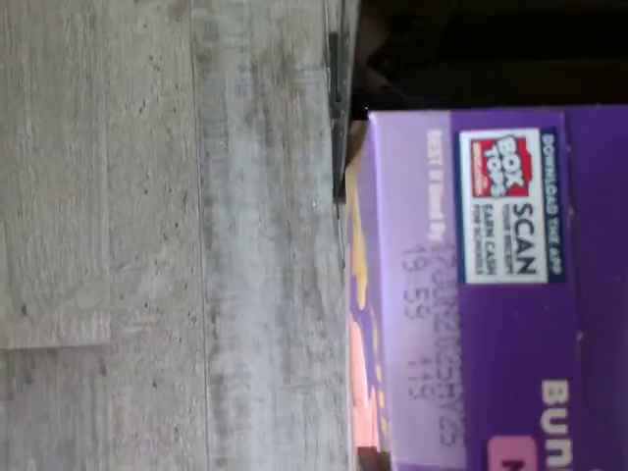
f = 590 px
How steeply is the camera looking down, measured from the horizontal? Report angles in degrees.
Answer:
84 degrees
